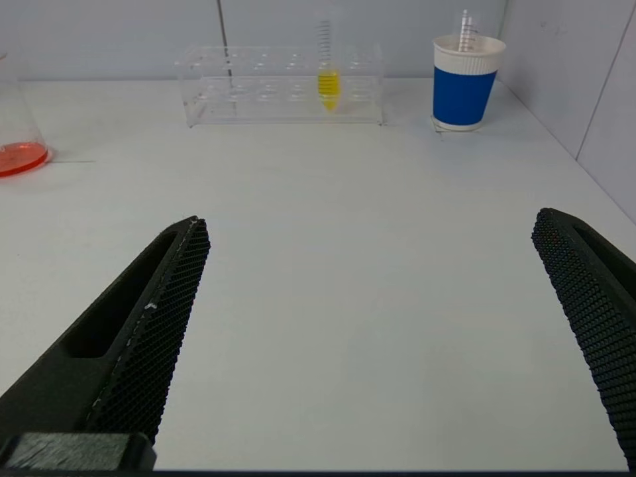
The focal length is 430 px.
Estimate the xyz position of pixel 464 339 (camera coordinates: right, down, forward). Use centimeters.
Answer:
(9.1, 6.3, 26.4)

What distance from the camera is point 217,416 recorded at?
0.231 meters

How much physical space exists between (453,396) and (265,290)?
14.1cm

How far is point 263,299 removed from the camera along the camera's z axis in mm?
297

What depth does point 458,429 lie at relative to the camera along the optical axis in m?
0.219

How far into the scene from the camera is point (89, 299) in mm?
303

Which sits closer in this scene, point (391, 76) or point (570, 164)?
point (570, 164)

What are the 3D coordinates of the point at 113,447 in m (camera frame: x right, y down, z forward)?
(-0.029, 0.030, 0.061)

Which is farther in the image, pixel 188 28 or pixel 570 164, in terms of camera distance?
pixel 188 28

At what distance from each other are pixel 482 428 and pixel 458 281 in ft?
0.363

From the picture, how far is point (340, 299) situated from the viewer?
11.60 inches

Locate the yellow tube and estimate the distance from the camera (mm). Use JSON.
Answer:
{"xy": [328, 83], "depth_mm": 500}

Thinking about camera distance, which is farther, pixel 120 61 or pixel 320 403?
pixel 120 61

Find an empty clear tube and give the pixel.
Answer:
[466,30]

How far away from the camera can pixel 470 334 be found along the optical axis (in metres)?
0.267

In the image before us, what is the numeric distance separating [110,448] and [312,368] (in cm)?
19.9

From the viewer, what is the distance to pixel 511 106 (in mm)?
554

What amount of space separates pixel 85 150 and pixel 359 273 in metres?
0.355

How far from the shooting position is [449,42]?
485 millimetres
